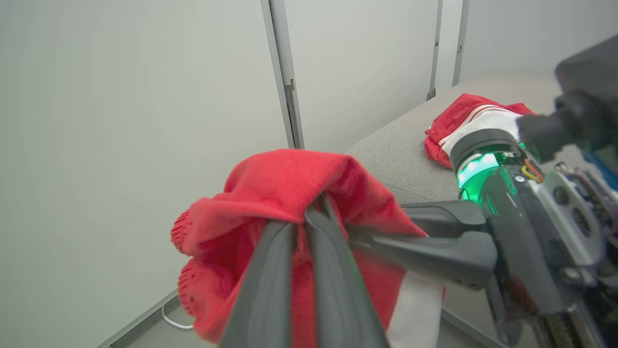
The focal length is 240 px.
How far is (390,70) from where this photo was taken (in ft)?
3.608

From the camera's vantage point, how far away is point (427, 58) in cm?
133.0

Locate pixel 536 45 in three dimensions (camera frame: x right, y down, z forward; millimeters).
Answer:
(1024, -544, 1009)

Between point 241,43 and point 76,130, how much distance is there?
392mm

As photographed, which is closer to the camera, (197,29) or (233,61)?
(197,29)

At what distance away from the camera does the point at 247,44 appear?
59.8 centimetres

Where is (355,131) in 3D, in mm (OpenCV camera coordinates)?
(206, -154, 1051)

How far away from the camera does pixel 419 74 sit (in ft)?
4.318

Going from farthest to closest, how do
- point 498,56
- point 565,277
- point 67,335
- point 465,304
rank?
point 498,56 > point 67,335 > point 465,304 > point 565,277

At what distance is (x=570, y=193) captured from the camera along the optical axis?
0.277ft

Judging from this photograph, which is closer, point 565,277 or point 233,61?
point 565,277

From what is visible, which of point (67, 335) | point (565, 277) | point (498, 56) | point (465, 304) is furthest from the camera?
point (498, 56)

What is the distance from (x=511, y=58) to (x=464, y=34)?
26.9 centimetres

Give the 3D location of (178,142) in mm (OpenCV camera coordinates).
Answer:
(-304, -55, 546)

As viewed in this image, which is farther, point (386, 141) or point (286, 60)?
point (286, 60)

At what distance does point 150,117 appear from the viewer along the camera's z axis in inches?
19.36

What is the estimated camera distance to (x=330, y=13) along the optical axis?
2.466 ft

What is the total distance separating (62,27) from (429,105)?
906 mm

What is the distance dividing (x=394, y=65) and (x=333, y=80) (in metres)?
0.441

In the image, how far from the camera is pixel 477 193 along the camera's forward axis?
136 mm

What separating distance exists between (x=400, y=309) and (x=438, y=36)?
1634 millimetres

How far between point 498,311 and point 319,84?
0.797 metres

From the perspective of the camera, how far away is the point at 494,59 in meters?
1.172
